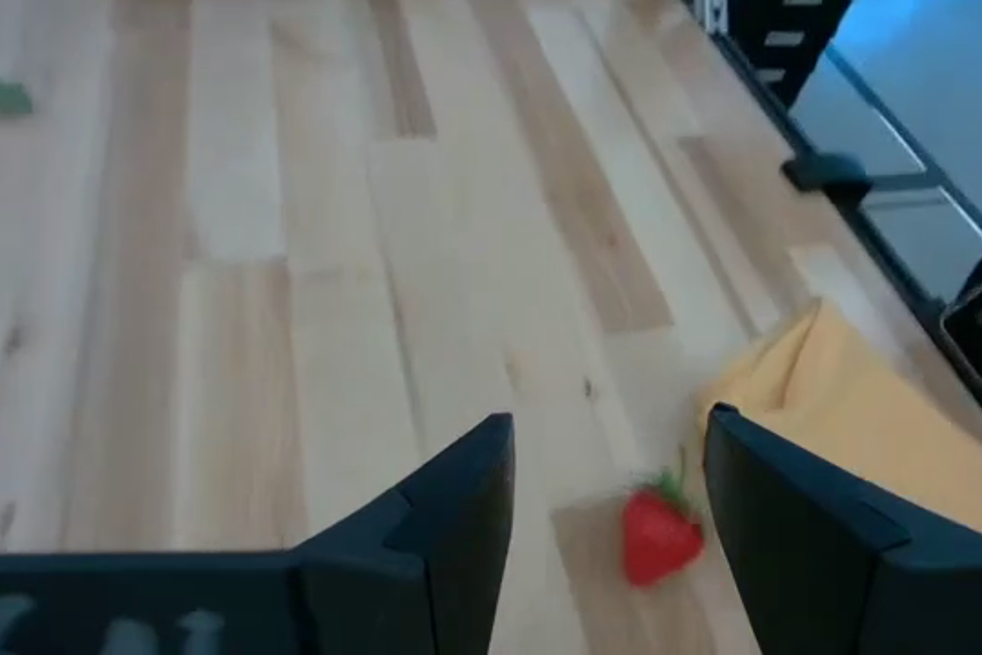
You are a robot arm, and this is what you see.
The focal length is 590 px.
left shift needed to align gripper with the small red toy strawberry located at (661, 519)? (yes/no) No.
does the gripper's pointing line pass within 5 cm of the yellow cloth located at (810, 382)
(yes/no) No.
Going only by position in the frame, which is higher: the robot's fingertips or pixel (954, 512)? The robot's fingertips.
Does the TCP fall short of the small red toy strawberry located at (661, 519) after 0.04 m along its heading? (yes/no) Yes.
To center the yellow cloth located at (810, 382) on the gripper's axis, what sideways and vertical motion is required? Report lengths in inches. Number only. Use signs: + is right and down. [4.0, 2.0]
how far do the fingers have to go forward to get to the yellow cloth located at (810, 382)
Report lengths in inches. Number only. 5.4
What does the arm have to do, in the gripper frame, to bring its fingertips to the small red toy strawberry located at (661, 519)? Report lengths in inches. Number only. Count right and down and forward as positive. [1.1, 3.0, 3.0]
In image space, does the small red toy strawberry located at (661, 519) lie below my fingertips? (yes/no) Yes.
